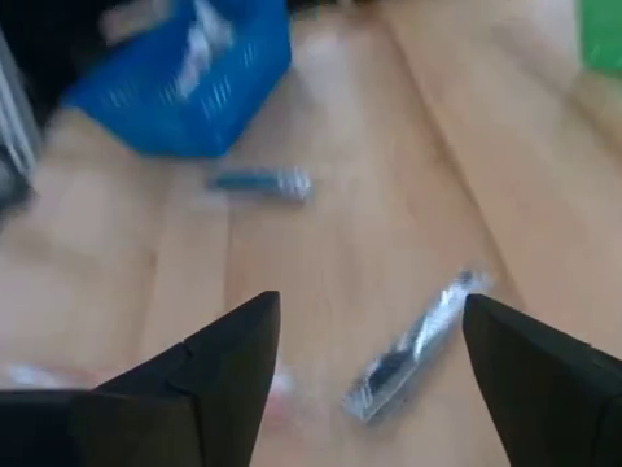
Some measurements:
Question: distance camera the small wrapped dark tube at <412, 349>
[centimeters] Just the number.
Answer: 17

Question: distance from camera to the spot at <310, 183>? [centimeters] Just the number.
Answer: 26

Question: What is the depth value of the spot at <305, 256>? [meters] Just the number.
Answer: 0.22

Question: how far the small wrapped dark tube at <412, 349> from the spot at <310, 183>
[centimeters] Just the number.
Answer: 12

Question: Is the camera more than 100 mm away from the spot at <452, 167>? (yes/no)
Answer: yes

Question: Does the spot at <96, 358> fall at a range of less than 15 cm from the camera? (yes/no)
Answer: no

